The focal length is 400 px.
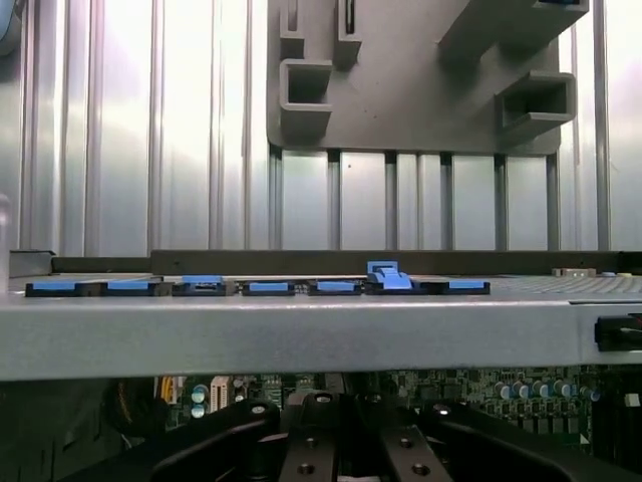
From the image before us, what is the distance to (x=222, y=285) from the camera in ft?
0.380

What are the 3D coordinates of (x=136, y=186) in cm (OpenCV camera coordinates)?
(-12.0, -3.9, 25.7)

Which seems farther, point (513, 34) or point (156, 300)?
point (513, 34)

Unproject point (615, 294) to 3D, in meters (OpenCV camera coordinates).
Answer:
(0.093, 0.015, 0.123)

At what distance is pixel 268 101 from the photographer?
10.32 inches

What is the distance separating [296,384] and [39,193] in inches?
8.02

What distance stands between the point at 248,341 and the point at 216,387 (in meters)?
0.151

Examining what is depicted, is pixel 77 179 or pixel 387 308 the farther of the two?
pixel 77 179

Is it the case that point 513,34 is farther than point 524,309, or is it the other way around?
point 513,34

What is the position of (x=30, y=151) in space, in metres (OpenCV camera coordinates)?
(-0.187, -0.061, 0.252)

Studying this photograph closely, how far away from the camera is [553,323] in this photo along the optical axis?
10.1 cm

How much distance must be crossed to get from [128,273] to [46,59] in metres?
0.152

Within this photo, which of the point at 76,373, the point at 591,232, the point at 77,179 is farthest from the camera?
the point at 591,232

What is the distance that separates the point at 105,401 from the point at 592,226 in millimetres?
325

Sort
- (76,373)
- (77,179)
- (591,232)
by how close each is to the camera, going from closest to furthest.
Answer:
(76,373)
(77,179)
(591,232)

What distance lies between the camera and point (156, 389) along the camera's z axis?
208 millimetres

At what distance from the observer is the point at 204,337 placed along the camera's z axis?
0.306 feet

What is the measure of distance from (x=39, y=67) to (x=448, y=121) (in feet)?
0.901

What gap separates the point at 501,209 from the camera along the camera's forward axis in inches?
11.06

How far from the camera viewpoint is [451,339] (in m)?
0.098

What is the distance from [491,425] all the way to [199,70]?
26.3 centimetres

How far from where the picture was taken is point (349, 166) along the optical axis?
0.271 meters

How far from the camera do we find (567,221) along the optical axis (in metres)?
0.283
